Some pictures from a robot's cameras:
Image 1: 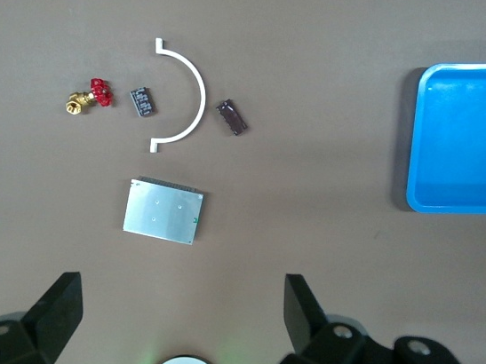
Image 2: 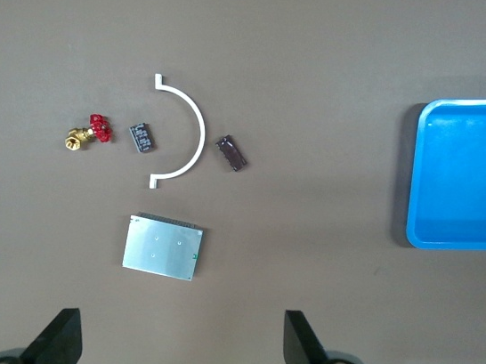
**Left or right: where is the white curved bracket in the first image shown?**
left

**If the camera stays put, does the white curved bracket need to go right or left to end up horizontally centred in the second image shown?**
right

